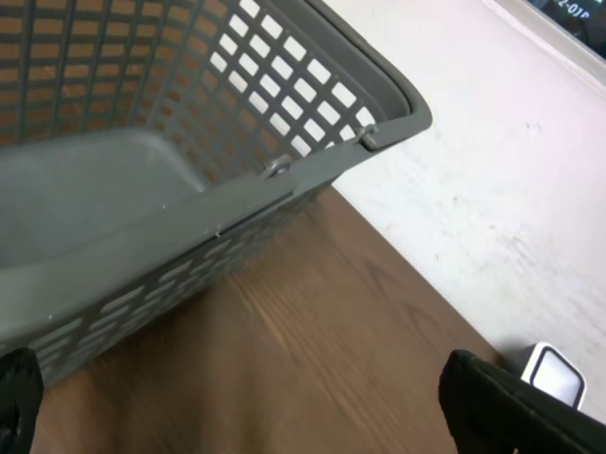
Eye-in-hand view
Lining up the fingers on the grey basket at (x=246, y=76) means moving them 0 inches right and 1 inch up.
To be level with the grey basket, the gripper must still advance 16 inches.
